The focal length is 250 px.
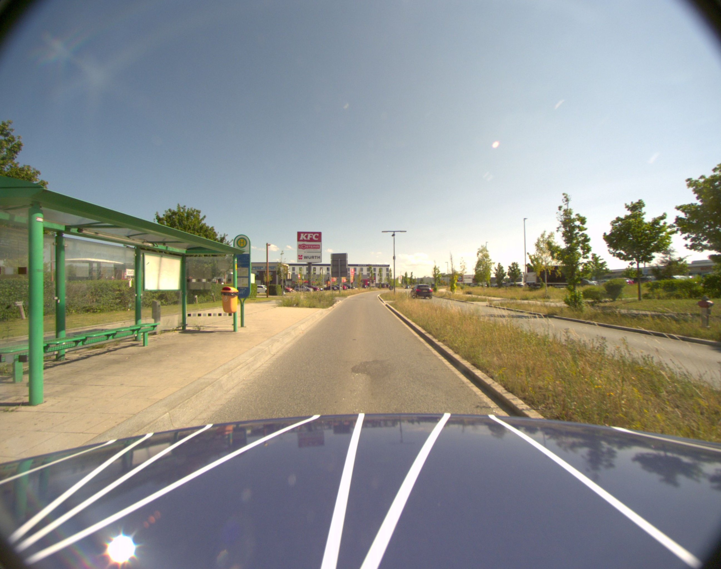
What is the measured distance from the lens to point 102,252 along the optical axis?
513 cm

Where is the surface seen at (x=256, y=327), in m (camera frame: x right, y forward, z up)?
(-3.70, 8.90, -1.41)

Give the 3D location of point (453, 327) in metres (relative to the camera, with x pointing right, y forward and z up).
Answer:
(2.96, 8.14, -1.31)

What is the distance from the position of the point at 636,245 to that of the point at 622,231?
1269mm

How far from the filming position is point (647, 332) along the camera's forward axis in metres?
8.36

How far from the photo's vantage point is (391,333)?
8443mm

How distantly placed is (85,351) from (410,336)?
730cm

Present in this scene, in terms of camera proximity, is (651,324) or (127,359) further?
(651,324)

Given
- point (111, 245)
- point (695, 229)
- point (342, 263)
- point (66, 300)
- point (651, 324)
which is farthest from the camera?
point (342, 263)

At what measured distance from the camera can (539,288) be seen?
115ft

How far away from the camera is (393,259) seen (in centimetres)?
2653

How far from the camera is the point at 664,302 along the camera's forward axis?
48.7 ft

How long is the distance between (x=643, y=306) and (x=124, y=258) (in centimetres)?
2359

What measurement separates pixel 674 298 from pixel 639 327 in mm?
13533

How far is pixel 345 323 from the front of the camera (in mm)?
10987

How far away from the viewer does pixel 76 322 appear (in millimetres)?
8832

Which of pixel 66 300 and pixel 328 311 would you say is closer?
pixel 66 300

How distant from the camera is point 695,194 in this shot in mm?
11982

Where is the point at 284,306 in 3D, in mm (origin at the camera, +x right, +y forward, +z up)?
(-4781, 15652, -1162)

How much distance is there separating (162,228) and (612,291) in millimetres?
30076

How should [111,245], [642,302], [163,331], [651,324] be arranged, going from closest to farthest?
[111,245]
[163,331]
[651,324]
[642,302]

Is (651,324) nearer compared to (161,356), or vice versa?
(161,356)

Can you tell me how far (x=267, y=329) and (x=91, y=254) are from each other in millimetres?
4675
